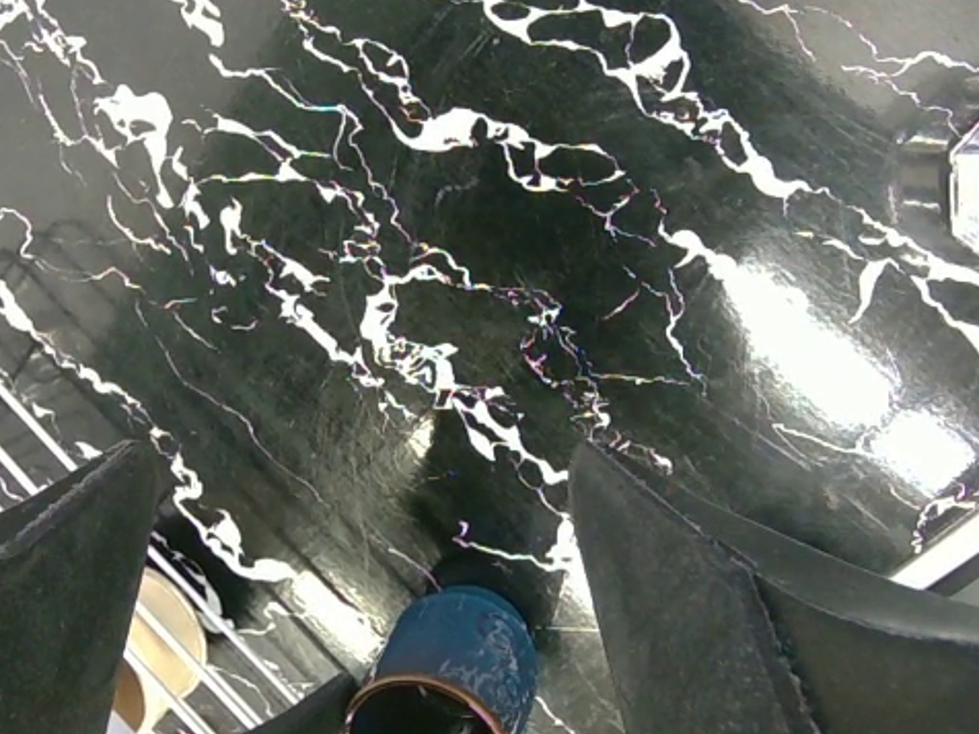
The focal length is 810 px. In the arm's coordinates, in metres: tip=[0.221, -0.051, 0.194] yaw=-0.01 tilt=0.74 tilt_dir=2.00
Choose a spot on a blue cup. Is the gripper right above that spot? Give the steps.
Blue cup: pixel (459, 650)
Where the gripper would land: (535, 313)
Error right in the image ≈ -0.015 m
Error up in the image ≈ -0.120 m
Image right, in the arm's axes = (cos(yaw), sin(yaw)) = (cos(-0.01), sin(-0.01)) = (1.000, -0.010)
Image up, in the arm's axes = (-sin(yaw), cos(yaw)) = (0.010, 1.000)
Move = error right × image right + error up × image up = -0.015 × (1.000, -0.010) + (-0.120) × (0.010, 1.000) = (-0.016, -0.120) m
Goal = tip + move = (0.221, -0.051) + (-0.016, -0.120) = (0.205, -0.171) m
Length of the move = √((-0.016)² + (-0.120)²) = 0.121 m
Lined up (within 0.02 m)? 0.121 ≥ 0.02, so no
